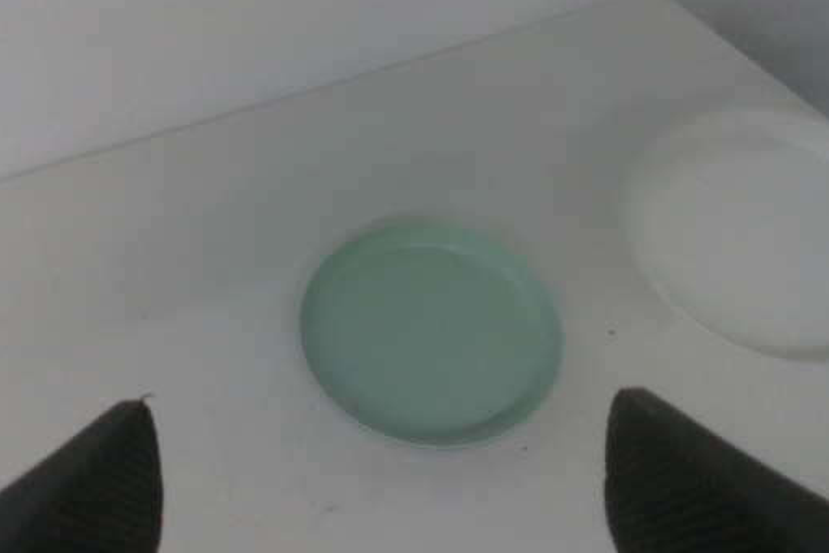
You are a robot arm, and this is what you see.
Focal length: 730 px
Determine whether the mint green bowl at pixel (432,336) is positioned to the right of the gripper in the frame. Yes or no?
Yes
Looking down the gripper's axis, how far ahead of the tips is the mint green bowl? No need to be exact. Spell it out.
Thirty-seven centimetres
